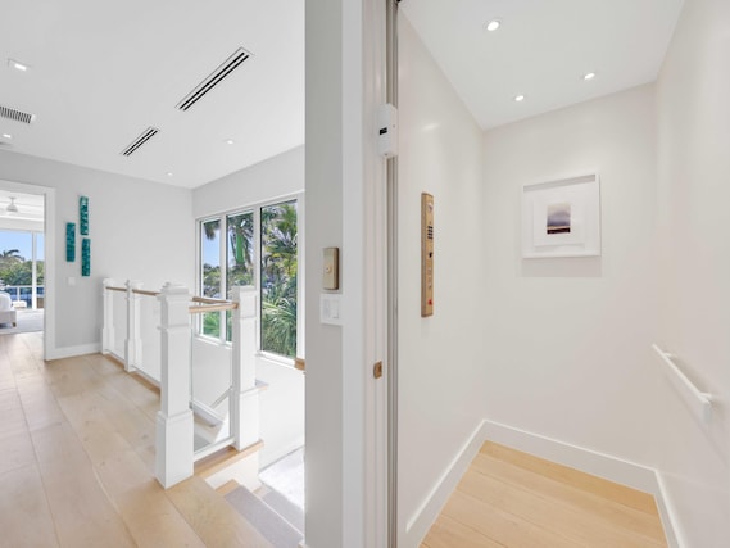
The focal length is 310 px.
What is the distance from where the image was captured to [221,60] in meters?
2.06

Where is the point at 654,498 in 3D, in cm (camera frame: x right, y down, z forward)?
(154, 120, 174)

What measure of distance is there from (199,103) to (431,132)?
7.08 ft

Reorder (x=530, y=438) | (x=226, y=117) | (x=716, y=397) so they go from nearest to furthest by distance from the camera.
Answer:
(x=716, y=397) < (x=530, y=438) < (x=226, y=117)

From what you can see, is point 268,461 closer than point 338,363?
No

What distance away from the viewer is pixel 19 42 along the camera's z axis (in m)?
1.86

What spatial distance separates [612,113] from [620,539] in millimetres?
2209

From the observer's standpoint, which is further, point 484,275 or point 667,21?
point 484,275

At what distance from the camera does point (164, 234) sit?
16.0ft

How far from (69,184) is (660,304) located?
6113 millimetres

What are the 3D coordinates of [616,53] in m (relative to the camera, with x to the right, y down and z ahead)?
(1.22, -1.08, 1.57)

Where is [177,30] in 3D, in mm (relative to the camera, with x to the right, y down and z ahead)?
(-1130, -1464, 1788)

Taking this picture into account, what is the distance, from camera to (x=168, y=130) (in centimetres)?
304

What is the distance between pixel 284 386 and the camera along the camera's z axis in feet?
12.4

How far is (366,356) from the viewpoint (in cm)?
98

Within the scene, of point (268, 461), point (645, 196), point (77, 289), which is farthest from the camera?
point (77, 289)

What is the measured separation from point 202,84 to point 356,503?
2845 mm

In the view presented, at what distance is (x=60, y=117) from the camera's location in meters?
2.76

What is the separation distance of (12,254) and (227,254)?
7.33 m

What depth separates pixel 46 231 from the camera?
3744 mm

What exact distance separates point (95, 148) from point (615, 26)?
477 centimetres

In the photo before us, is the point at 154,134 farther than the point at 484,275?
Yes

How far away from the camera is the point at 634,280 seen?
1.84m
